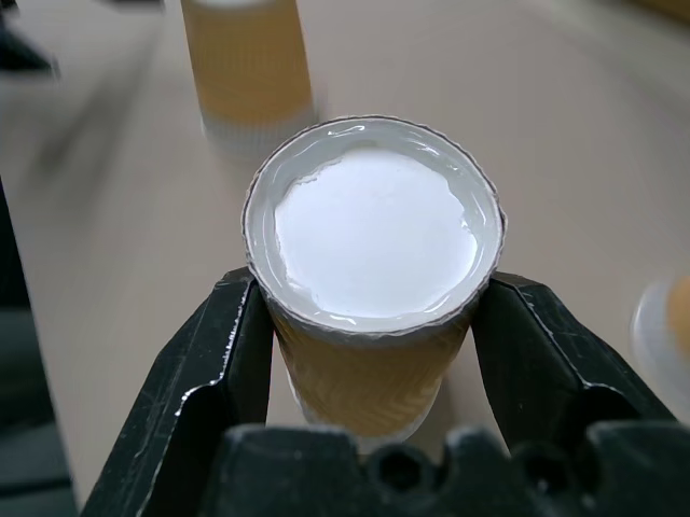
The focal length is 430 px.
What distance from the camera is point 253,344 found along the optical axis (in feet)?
0.254

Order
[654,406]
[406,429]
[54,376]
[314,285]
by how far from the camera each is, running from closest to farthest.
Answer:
[654,406]
[314,285]
[406,429]
[54,376]

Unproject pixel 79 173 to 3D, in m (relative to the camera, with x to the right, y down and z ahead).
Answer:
(-0.149, -0.048, 0.240)

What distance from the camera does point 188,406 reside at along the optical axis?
0.060 meters

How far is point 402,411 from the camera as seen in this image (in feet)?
0.336

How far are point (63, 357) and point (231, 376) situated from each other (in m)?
0.158

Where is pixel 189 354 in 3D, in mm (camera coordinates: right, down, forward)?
(-23, 15, 65)

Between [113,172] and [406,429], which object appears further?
[113,172]

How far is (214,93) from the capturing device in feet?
0.760

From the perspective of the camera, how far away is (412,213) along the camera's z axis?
0.094 meters

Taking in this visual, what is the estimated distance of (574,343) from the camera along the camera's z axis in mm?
66

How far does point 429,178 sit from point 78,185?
21.8 centimetres

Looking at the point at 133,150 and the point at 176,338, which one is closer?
the point at 176,338

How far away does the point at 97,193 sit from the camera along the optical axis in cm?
23.3

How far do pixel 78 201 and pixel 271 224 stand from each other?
19.0 centimetres

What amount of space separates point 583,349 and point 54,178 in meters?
0.270

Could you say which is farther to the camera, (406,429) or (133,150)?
(133,150)

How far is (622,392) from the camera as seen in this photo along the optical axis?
6.0 cm

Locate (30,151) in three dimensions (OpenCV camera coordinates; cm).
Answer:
(-18.2, -6.2, 24.6)

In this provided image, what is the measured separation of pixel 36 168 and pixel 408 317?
0.254 metres

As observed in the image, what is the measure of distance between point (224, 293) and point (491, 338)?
0.056 metres

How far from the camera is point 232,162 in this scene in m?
0.246

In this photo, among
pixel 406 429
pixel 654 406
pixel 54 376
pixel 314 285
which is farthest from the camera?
pixel 54 376
